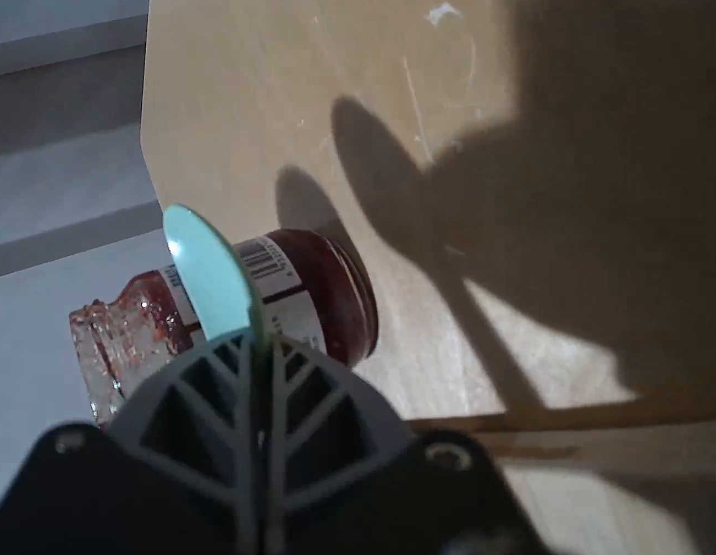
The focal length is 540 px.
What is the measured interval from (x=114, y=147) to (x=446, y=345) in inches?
73.52

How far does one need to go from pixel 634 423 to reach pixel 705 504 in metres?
0.022

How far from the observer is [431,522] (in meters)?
0.068

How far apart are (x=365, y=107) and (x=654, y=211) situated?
0.260 feet

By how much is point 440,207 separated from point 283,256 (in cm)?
5.8

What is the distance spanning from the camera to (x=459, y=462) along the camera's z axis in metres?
0.078

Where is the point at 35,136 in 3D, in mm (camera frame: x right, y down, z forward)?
(-1107, -465, 1644)

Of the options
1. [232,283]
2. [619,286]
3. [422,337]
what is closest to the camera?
[619,286]

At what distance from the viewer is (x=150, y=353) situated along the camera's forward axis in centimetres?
14.9

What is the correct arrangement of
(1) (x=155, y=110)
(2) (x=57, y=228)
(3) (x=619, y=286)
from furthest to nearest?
(2) (x=57, y=228)
(1) (x=155, y=110)
(3) (x=619, y=286)

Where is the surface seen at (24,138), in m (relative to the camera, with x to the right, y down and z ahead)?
(-1.140, -0.456, 1.628)

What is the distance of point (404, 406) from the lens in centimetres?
18.5

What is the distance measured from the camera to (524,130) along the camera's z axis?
4.07 inches

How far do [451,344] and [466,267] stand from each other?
26 millimetres

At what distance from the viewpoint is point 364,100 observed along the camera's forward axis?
14.3cm

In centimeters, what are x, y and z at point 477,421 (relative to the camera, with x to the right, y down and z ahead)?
(3.2, 3.8, 15.2)

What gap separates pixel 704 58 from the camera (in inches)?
2.80

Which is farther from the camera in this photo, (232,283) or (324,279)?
(324,279)

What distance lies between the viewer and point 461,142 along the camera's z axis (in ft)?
0.389

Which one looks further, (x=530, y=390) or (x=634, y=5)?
(x=530, y=390)

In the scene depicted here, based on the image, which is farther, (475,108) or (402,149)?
(402,149)

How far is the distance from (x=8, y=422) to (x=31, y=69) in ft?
4.061

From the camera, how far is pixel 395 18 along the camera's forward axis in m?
0.121
